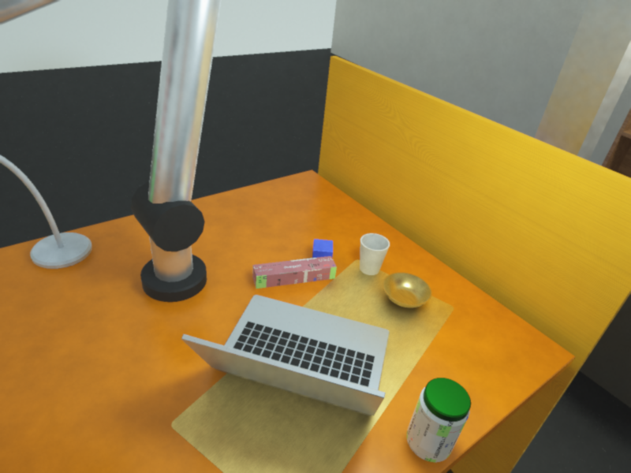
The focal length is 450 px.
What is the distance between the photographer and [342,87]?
1.338 m

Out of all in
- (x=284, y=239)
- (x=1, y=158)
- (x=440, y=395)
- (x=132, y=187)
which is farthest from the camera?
(x=132, y=187)

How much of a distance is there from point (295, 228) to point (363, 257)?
0.243 meters

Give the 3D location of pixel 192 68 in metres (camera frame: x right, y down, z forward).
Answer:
(-0.203, -0.278, 0.744)

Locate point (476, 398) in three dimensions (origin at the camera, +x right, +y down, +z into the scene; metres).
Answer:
(0.296, 0.299, 0.828)

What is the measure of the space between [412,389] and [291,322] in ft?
0.877

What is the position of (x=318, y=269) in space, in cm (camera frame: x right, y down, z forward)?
(0.6, 7.5, 103.3)

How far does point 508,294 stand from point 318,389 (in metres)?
0.597

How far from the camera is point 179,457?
0.689m

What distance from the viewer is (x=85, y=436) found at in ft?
2.304

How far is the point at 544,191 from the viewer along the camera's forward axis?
0.929 m

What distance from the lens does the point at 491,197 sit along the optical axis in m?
1.034

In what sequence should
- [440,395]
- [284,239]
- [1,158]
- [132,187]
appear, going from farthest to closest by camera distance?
1. [132,187]
2. [284,239]
3. [1,158]
4. [440,395]

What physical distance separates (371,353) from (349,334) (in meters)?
0.060

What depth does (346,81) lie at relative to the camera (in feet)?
4.318

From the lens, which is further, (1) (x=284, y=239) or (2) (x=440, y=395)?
(1) (x=284, y=239)

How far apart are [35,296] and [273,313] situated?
496 mm

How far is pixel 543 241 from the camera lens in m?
0.963

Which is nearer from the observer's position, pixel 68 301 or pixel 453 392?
pixel 453 392

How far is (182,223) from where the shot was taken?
868mm

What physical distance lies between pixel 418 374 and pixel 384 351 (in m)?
0.076

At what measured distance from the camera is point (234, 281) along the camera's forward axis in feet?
3.369
